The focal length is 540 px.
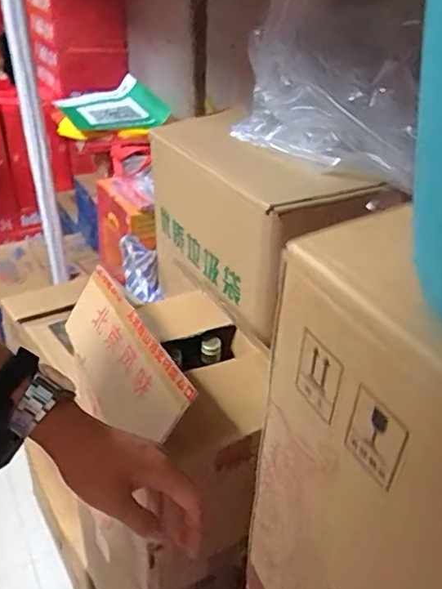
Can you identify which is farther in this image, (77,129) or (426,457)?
(77,129)

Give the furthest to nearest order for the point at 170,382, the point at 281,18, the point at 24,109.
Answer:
the point at 24,109
the point at 281,18
the point at 170,382

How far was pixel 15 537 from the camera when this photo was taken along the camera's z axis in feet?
4.70

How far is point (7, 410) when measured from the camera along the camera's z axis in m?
0.45

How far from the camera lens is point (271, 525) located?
357mm

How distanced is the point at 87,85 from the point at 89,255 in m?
0.60

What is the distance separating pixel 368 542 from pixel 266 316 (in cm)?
48.8

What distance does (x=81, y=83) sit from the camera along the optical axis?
184.9cm

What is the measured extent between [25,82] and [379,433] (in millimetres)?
1165

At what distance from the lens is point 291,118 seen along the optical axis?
82.0 cm

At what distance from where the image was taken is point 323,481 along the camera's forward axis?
279 mm

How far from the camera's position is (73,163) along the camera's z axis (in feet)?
6.42

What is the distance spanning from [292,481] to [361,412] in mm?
100

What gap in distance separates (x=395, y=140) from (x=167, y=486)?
0.50m

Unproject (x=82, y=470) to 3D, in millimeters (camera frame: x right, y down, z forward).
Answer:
(-114, 145, 458)

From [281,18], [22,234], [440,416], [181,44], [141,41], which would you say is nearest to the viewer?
[440,416]

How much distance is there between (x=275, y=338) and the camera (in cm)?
28.8

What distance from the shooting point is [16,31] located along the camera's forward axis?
108.8 centimetres

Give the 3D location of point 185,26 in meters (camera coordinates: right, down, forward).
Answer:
(-0.089, -0.663, 1.297)

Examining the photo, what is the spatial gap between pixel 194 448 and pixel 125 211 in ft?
2.35

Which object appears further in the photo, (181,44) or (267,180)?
(181,44)

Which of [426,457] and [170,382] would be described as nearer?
[426,457]

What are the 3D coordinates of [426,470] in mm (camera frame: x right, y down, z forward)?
(76, 65, 204)
